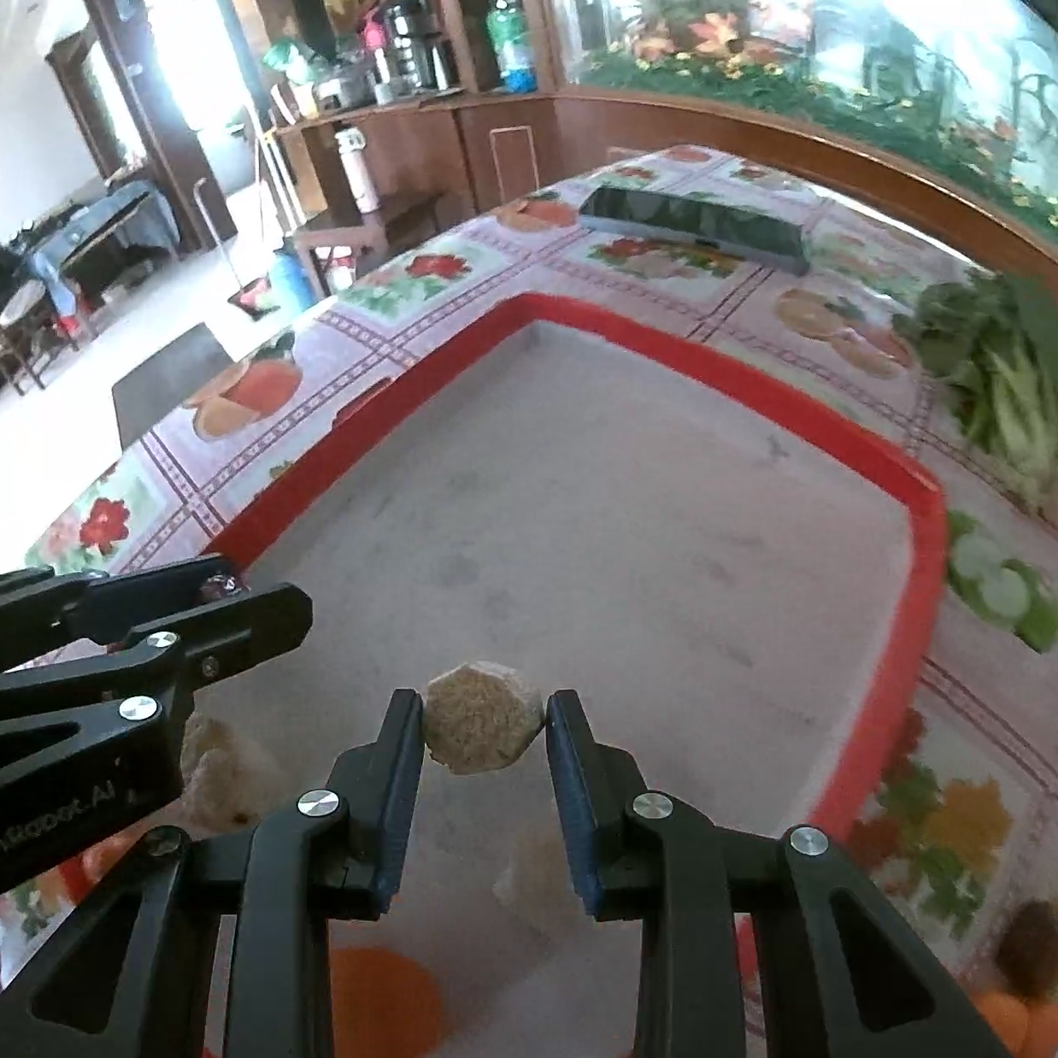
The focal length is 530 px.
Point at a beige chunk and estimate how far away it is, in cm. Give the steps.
Pixel: (484, 715)
Opposite edges: (483, 661), (483, 771)
Apparent size = 771 - 661 = 110 px
Actual size: about 2.4 cm
Depth = focal length * actual size / apparent size = 530 * 2.4 / 110 = 11.6 cm
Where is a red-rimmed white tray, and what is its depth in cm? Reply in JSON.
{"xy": [584, 499], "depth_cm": 18.4}
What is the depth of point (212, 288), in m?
2.186
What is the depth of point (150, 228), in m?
2.501
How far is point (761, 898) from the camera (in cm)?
6.2
